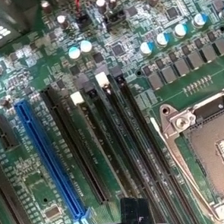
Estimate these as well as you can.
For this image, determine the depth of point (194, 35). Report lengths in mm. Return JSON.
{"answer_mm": 211}
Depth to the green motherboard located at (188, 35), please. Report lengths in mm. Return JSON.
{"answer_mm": 212}
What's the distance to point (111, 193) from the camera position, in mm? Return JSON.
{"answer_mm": 214}
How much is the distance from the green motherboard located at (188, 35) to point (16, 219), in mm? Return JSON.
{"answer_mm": 177}
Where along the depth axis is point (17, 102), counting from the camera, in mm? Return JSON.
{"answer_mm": 206}
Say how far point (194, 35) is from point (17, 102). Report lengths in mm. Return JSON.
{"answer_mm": 132}
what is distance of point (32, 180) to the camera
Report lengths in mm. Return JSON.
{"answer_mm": 216}
